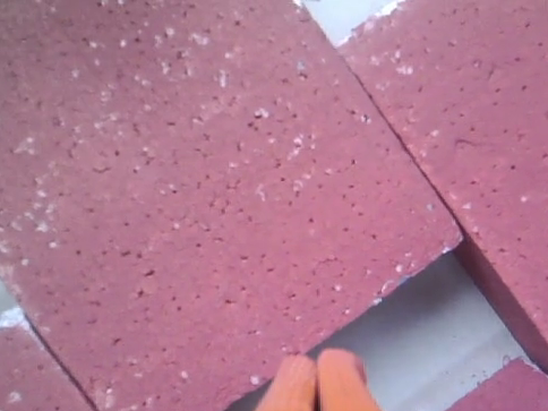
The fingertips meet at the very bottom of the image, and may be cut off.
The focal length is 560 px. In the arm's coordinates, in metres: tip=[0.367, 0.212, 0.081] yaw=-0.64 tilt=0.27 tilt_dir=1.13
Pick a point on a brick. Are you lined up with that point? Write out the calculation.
Brick: pixel (194, 197)
Spot straight below the gripper: (327, 341)
Gap right in the image ≈ -0.040 m
Gap up in the image ≈ 0.042 m
Image right, in the arm's axes = (cos(yaw), sin(yaw)) = (cos(-0.64), sin(-0.64)) = (0.802, -0.597)
Image up, in the arm's axes = (-sin(yaw), cos(yaw)) = (0.597, 0.802)
Move = gap right × image right + gap up × image up = -0.040 × (0.802, -0.597) + 0.042 × (0.597, 0.802) = (-0.007, 0.058) m
New position = tip + move = (0.367, 0.212) + (-0.007, 0.058) = (0.360, 0.270) m
Length of the move = √((-0.007)² + 0.058²) = 0.058 m
Lined up (within 0.02 m)? 0.058 ≥ 0.02, so no
